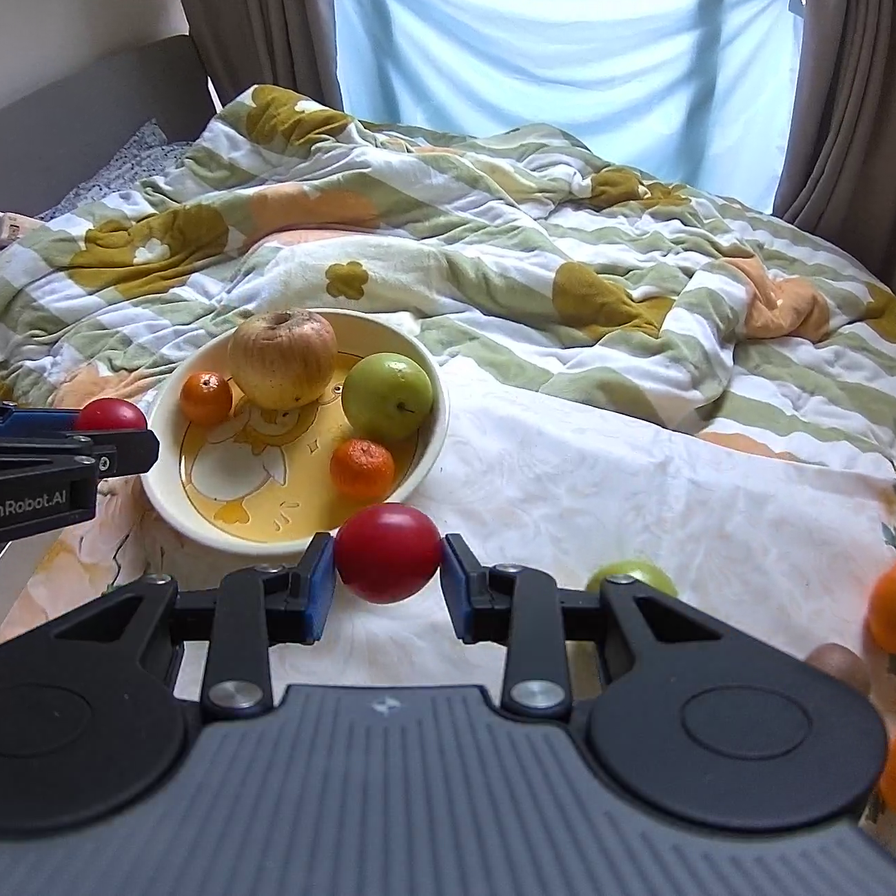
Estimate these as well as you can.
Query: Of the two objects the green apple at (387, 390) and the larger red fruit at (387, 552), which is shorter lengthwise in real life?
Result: The larger red fruit
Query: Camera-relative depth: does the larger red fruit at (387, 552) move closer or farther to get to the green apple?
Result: Farther
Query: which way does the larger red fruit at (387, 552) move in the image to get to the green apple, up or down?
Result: Up
